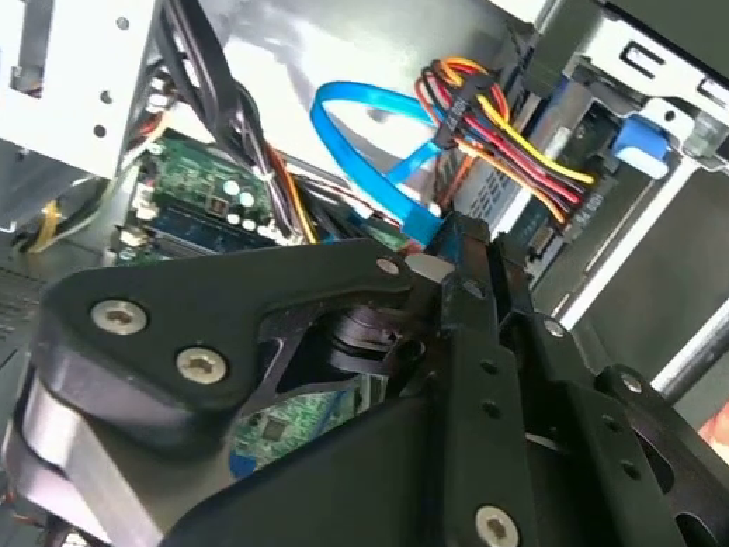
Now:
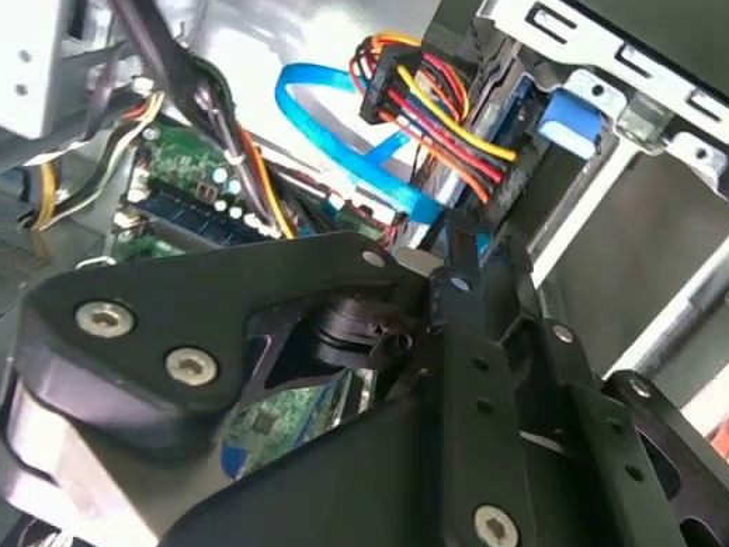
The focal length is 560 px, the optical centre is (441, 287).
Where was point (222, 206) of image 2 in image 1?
[235, 218]
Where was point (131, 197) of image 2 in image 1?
[141, 215]
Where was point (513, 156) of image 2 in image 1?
[591, 180]
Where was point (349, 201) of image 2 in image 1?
[376, 212]
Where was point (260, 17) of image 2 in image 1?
[269, 26]
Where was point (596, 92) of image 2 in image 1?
[668, 117]
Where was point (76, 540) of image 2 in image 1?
out of view
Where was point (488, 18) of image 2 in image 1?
[583, 56]
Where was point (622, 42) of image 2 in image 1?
[704, 76]
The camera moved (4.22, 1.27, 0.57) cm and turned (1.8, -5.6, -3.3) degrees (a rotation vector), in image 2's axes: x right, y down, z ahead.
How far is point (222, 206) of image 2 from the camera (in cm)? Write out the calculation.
Same point in image 1: (235, 218)
Lens distortion: small
Corrected for the turn = (235, 218) rotated by (-1.8, 5.6, 3.3) degrees = (299, 228)
Disparity in x = 299 - 222 = 77 px
Pixels from centre = 299 - 441 = -142 px
Depth = (focal length × move right - pixels from centre × move ahead) / disparity = (560 × 4.22 - (-142) × 0.57) / 77 = (2363.2 - (-80.94)) / 77 = 2444.14 / 77 = 31.7 cm
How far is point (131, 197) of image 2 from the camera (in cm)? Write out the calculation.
Same point in image 1: (141, 215)
Lens distortion: small
Corrected for the turn = (141, 215) rotated by (-1.8, 5.6, 3.3) degrees = (213, 221)
Disparity in x = 213 - 131 = 82 px
Pixels from centre = 213 - 441 = -228 px
Depth = (focal length × move right - pixels from centre × move ahead) / disparity = (560 × 4.22 - (-228) × 0.57) / 82 = (2363.2 - (-129.96)) / 82 = 2493.16 / 82 = 30.4 cm
